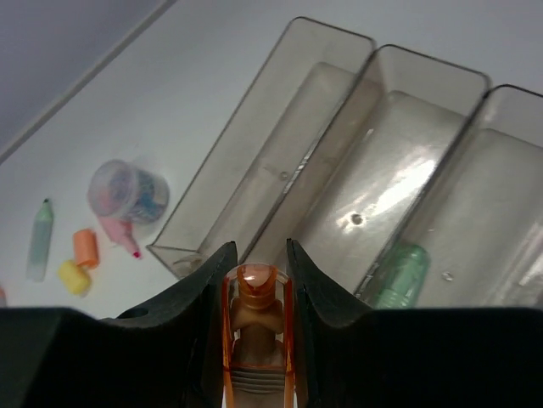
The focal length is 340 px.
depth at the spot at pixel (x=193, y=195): 347 mm
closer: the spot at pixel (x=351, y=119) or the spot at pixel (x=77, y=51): the spot at pixel (x=351, y=119)
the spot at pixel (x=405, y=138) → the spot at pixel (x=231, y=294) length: 223 mm
